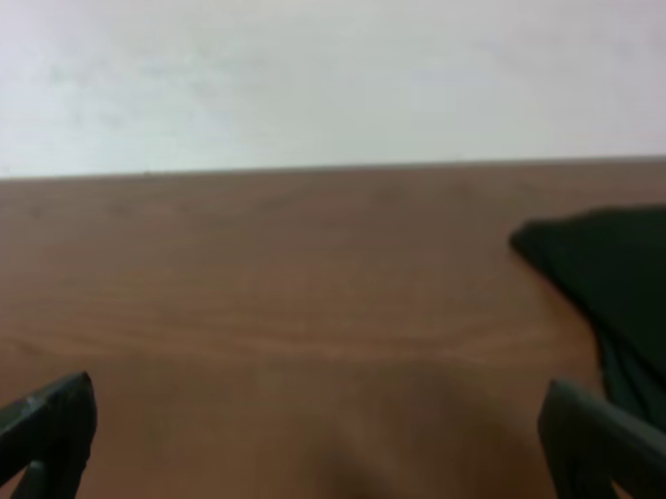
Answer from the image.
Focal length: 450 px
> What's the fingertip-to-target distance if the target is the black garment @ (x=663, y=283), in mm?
~351 millimeters
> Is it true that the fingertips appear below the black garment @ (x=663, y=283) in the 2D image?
yes
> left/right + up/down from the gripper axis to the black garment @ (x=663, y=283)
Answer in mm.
256 millimeters to the right, 93 millimeters down
